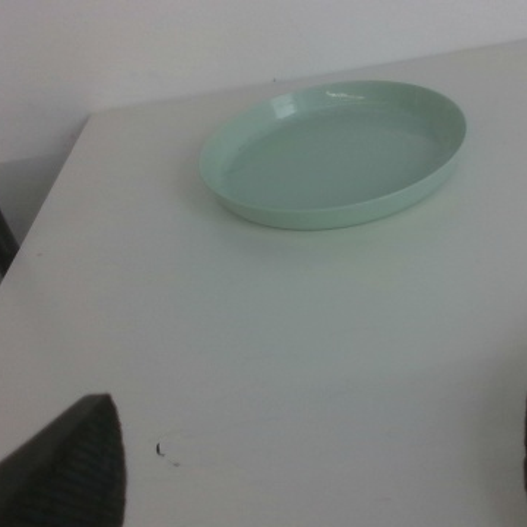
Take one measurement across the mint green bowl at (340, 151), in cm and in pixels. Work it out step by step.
Actual size ≈ 18.6 cm
Edges: (201, 174), (462, 137)
Size in the image = √((462 − 201)² + (174 − 137)²) = 264 px
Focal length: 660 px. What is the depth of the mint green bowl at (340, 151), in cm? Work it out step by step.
Distance from the camera = focal length × actual size / size in the image = 660 × 18.6 / 264 = 46.5 cm
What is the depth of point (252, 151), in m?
0.52
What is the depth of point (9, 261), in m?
0.47
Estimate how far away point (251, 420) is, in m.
0.30
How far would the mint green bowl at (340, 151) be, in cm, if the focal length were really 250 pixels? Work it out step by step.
Distance from the camera = focal length × actual size / size in the image = 250 × 18.6 / 264 = 17.6 cm
